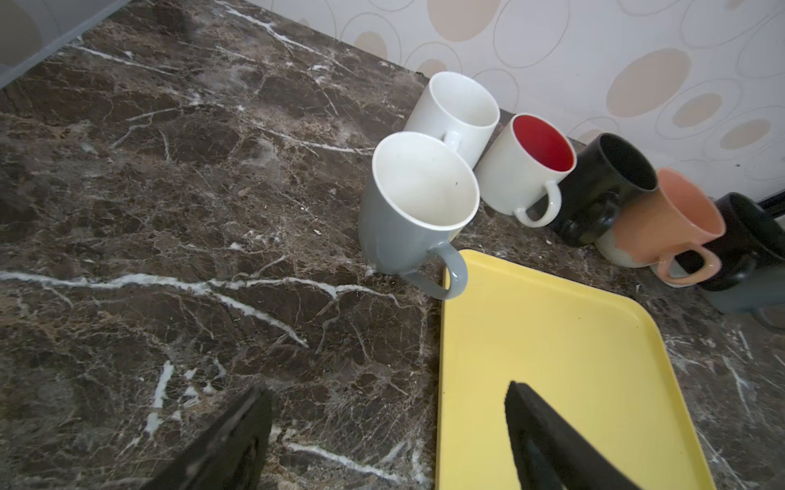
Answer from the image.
Suppose another picture is butted against this photo's right edge. Is the black mug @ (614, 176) nearer that shared border than the opposite edge?
yes
Are both of these false from the camera's view: 'the black mug is left of the gripper' and 'the gripper is right of the black mug'?
yes
